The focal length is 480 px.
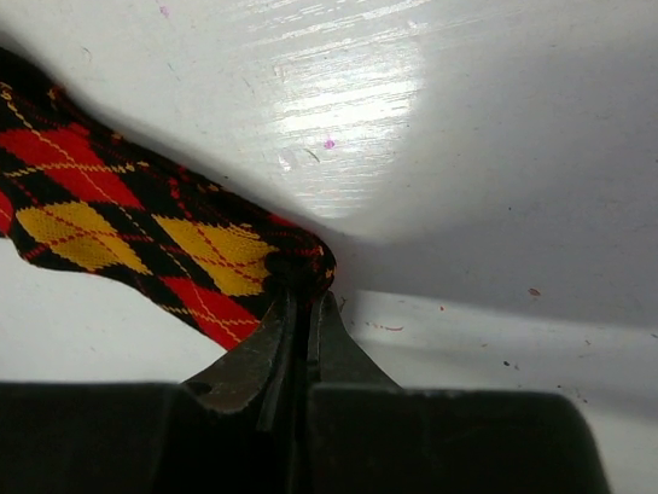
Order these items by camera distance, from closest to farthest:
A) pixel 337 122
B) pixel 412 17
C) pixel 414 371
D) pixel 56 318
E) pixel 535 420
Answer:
pixel 535 420 < pixel 412 17 < pixel 337 122 < pixel 414 371 < pixel 56 318

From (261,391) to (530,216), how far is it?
7.7 centimetres

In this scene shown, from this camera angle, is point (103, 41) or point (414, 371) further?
point (414, 371)

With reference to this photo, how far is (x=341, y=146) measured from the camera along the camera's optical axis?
0.12m

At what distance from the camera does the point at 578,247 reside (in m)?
0.11

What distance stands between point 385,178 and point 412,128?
1.6 centimetres

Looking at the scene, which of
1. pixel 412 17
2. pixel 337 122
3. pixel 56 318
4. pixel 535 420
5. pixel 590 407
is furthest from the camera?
pixel 56 318

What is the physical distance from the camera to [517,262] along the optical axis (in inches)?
4.85

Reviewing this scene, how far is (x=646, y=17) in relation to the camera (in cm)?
8.1

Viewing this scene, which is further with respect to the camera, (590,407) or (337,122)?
(590,407)

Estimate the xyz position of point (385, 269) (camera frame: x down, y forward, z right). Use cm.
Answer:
(0.7, 14.5, 1.7)

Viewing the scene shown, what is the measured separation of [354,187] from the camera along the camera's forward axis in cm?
13.0

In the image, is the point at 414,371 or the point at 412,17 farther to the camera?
the point at 414,371

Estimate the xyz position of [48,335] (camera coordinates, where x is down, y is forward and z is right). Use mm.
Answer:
(58, 308, -184)

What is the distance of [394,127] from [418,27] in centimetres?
2.4

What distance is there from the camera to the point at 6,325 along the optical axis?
0.33 meters

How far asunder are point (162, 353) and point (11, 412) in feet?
0.76

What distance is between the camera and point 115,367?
0.29 meters

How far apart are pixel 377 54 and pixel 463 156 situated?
0.100 ft

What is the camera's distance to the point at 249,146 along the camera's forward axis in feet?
0.45

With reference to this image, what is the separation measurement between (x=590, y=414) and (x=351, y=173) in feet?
0.34

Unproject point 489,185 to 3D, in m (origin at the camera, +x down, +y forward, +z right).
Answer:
(-0.015, 0.113, 0.038)

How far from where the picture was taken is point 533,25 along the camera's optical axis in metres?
0.09
